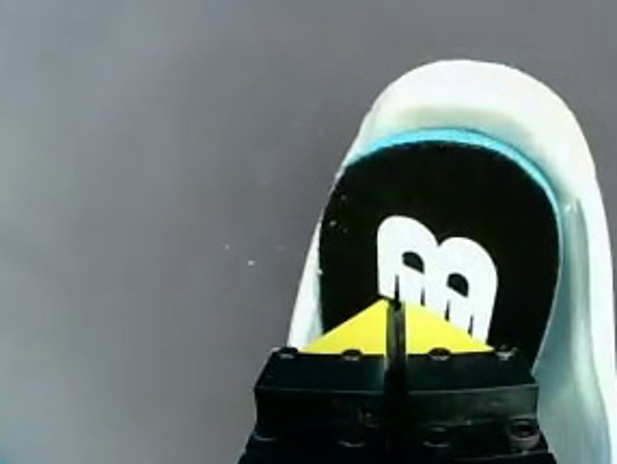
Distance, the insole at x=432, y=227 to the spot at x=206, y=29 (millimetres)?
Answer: 211 millimetres
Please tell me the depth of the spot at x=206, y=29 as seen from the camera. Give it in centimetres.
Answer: 24.9 centimetres
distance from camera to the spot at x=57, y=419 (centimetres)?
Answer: 26.2 centimetres
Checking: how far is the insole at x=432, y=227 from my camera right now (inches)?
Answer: 3.9 inches
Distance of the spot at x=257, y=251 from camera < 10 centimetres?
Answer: No
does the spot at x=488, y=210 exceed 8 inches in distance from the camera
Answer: No
